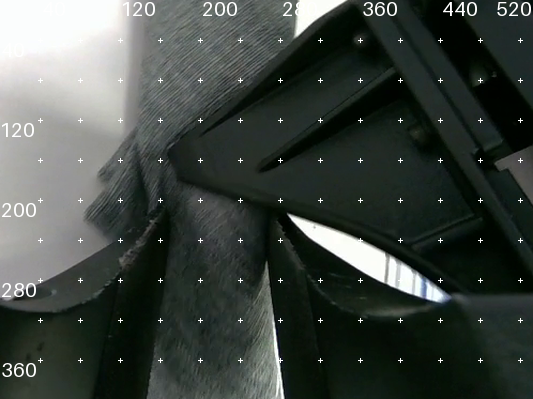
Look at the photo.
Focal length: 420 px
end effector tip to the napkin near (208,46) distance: 2 inches
